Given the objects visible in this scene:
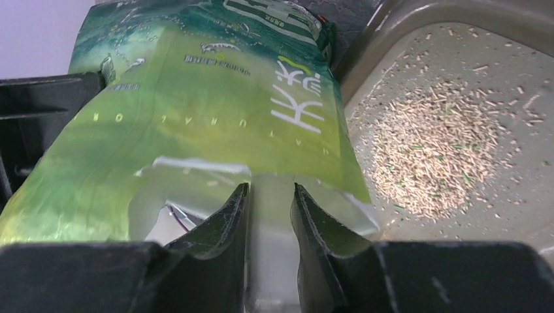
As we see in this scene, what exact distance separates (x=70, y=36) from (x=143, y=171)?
0.635 metres

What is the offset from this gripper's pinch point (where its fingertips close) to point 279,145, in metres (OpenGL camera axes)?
(0.004, 0.024, -0.001)

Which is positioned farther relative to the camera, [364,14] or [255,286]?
[364,14]

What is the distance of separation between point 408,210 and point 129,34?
312mm

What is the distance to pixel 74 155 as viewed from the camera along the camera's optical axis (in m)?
0.131

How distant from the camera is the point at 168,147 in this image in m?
0.136

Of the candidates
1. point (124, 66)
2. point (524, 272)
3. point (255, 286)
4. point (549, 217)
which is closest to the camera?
point (524, 272)

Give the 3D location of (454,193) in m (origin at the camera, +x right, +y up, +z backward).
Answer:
(0.177, -0.036, -0.276)

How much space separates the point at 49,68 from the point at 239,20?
614 millimetres

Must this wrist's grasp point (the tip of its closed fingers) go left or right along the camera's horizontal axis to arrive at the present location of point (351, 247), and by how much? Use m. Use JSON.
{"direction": "right", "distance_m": 0.021}

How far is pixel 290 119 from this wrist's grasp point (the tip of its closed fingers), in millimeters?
42

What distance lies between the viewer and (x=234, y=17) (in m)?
0.201

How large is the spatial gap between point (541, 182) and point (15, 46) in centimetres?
82.0

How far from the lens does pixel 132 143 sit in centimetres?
13.4

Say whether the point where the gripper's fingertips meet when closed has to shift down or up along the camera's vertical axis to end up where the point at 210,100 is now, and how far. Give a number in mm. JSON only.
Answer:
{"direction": "up", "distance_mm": 49}

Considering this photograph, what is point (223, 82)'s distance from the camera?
16.4 centimetres

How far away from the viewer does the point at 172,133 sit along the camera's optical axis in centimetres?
14.0

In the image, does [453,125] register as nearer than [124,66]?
No

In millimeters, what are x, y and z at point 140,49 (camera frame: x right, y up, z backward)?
(-85, 67, -175)

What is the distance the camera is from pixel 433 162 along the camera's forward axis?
27.2 cm

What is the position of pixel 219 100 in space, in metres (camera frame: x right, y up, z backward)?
(-0.032, 0.031, -0.157)

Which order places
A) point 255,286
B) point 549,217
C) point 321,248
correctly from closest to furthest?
point 321,248, point 255,286, point 549,217

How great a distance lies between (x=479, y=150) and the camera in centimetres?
24.7

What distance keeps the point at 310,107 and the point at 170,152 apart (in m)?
0.086

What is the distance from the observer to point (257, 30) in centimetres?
20.1

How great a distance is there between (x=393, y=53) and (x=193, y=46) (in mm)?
183
